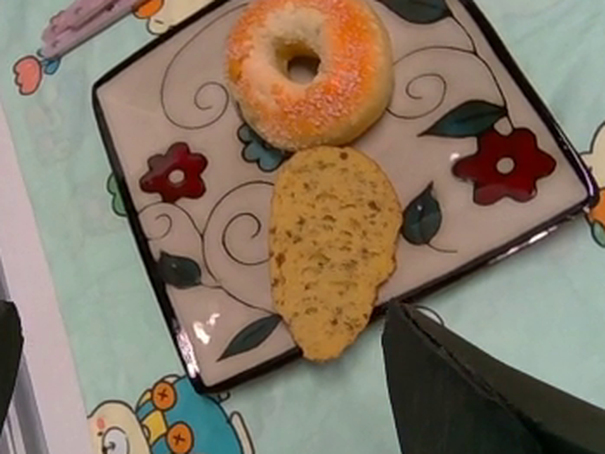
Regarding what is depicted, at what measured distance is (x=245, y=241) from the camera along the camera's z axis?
1.183 ft

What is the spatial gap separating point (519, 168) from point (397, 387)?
20.9cm

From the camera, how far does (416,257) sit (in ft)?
1.076

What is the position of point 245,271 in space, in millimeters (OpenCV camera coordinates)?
(-30, 23, 355)

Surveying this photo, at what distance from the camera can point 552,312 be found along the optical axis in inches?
12.41

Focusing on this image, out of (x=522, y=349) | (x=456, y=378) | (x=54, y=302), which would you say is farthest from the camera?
(x=54, y=302)

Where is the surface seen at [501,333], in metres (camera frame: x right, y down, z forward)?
(0.090, 0.049, 0.318)

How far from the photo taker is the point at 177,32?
1.333ft

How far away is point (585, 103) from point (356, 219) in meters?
0.123

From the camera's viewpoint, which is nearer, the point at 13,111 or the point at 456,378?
the point at 456,378

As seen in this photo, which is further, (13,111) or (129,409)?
(13,111)

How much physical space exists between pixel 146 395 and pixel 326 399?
10.1 centimetres

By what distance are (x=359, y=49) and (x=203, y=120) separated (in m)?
0.104

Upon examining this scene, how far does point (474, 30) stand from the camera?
1.150ft

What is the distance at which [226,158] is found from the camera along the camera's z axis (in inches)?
14.94

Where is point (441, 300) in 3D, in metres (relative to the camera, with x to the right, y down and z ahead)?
(0.065, 0.035, 0.329)

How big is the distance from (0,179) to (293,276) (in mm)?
238

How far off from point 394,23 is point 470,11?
0.040 meters

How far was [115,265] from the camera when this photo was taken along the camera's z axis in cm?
39.1

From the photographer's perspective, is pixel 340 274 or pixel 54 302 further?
pixel 54 302

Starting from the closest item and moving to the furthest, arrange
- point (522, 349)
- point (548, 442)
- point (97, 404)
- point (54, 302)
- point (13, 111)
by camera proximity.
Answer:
point (548, 442)
point (522, 349)
point (97, 404)
point (54, 302)
point (13, 111)

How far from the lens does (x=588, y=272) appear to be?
0.316 metres

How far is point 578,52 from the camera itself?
1.141ft
